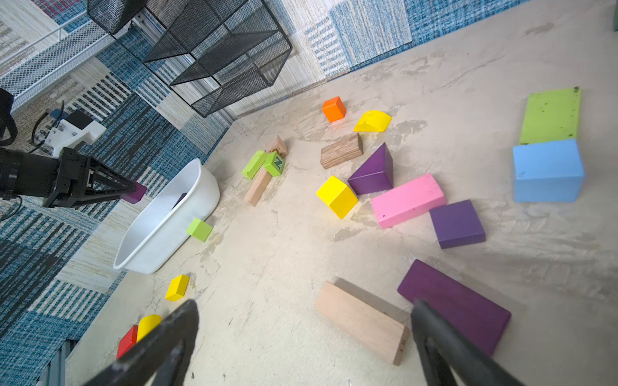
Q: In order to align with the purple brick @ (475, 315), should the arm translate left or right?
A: Confirmed: right.
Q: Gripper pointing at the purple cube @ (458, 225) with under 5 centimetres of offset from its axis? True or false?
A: False.
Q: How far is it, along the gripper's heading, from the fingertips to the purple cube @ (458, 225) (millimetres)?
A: Approximately 78 millimetres.
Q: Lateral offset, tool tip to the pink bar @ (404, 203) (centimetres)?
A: 9.2 centimetres right, more or less.
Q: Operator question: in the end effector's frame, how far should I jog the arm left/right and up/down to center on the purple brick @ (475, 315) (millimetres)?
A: Move 106 millimetres right and 38 millimetres down.
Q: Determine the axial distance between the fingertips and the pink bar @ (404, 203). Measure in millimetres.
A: Something like 117 millimetres.
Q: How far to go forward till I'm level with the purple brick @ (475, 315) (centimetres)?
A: 2.7 centimetres or so.
